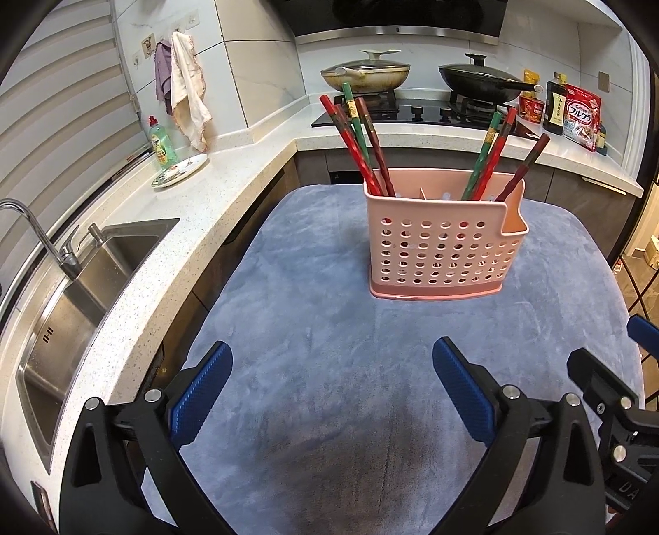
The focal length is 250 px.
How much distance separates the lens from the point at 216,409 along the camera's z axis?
0.770 feet

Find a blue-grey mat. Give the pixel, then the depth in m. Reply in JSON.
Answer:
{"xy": [329, 370], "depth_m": 0.257}

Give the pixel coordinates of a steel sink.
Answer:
(82, 296)

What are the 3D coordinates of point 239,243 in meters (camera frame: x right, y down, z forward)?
(-0.177, -0.046, 0.474)

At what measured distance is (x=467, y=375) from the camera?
0.07m

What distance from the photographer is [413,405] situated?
21.6 cm

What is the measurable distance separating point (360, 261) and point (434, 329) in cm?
14.4

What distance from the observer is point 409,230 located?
0.23 metres

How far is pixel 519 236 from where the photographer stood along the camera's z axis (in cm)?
21.6

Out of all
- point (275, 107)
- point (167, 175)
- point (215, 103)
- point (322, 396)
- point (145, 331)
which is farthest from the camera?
point (275, 107)

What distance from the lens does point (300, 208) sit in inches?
18.96

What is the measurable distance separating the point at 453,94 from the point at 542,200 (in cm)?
53.2

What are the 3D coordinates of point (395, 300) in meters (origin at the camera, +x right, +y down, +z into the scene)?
(0.082, 0.042, 0.308)

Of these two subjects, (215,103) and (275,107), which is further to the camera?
(275,107)

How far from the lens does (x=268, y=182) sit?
55.0 cm

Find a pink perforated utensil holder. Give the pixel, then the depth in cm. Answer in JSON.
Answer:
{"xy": [445, 243], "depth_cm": 23.4}

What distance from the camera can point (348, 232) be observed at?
41.0 centimetres

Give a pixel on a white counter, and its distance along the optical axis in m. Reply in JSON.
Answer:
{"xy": [185, 230], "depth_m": 0.398}

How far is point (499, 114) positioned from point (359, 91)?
26.73 inches

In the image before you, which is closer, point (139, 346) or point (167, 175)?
point (139, 346)

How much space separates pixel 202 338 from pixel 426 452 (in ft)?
0.99
